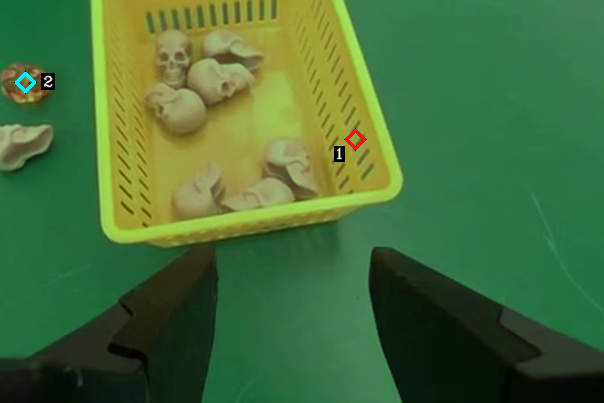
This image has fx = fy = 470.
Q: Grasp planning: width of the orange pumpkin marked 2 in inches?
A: 1.0 inches
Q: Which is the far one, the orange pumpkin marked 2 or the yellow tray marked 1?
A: the orange pumpkin
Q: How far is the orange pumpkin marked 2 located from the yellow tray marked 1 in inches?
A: 6.9 inches
